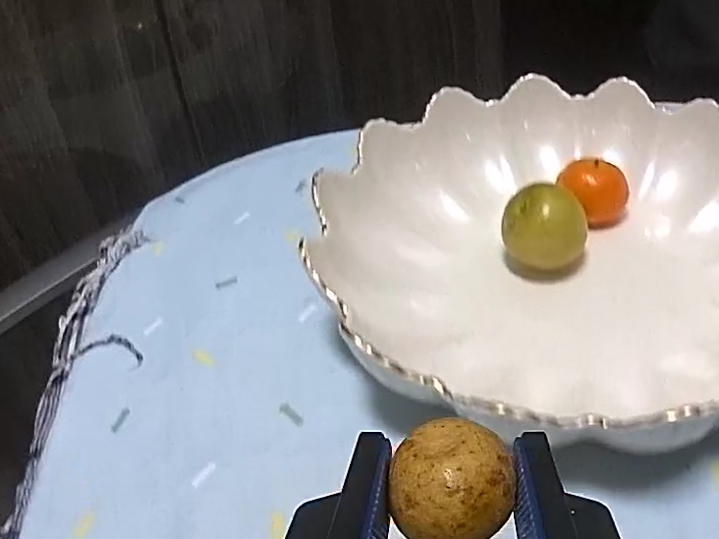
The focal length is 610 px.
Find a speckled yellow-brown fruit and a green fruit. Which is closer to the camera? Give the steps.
Speckled yellow-brown fruit: pixel (449, 486), depth ≈ 10.7 cm
Green fruit: pixel (542, 220), depth ≈ 31.4 cm
Comparison: 10.7 < 31.4
Closer to the camera: speckled yellow-brown fruit
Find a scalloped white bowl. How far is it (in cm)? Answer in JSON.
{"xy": [694, 308], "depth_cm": 31.1}
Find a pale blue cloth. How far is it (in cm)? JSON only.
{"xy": [220, 406], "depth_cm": 28.7}
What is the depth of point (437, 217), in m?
0.37
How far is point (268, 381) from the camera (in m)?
0.30
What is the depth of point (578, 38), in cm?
63.1
